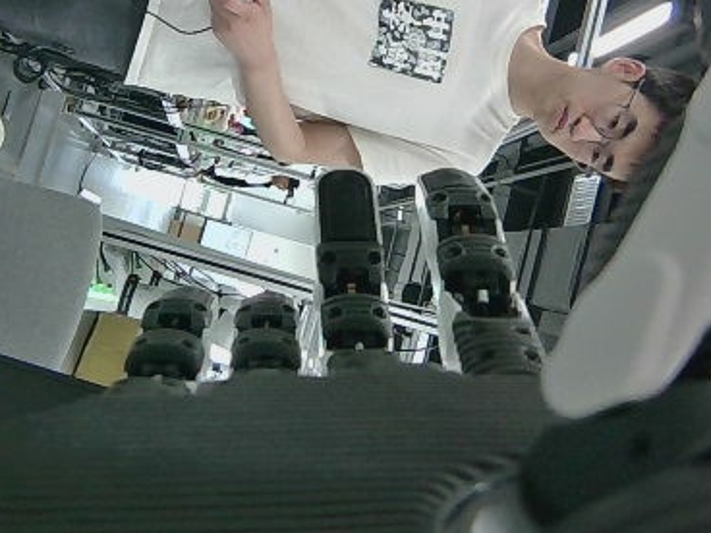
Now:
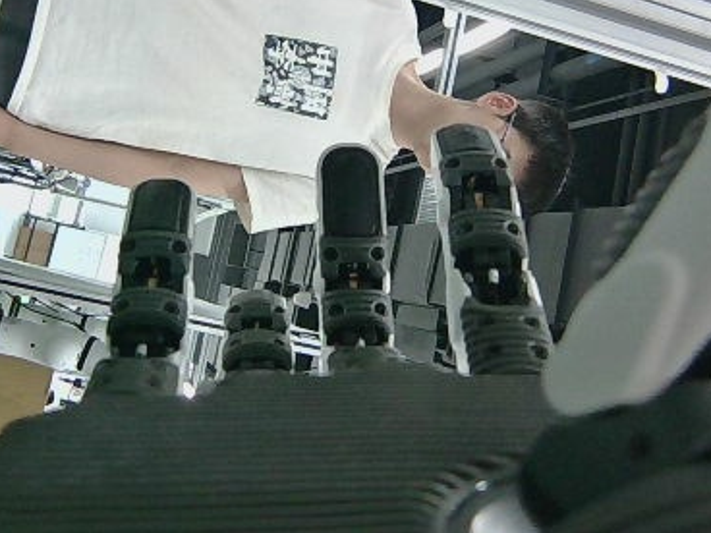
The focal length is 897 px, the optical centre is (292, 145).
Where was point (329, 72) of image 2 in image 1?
[445, 35]
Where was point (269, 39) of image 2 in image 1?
[384, 0]
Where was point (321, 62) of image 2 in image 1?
[437, 25]
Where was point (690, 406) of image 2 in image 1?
on the gripper
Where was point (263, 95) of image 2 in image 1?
[376, 56]
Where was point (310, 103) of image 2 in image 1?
[424, 66]
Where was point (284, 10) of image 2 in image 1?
out of view
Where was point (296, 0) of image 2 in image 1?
out of view
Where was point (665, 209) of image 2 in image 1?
on the gripper
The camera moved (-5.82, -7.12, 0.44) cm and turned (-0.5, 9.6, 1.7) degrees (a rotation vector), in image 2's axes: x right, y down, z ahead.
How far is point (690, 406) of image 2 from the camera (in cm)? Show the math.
In image 1: it moves with the camera, so can't triangulate
Depth ≈ 7.2 cm
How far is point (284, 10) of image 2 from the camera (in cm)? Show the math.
In image 1: out of view, so can't triangulate
Depth ≈ 129.8 cm
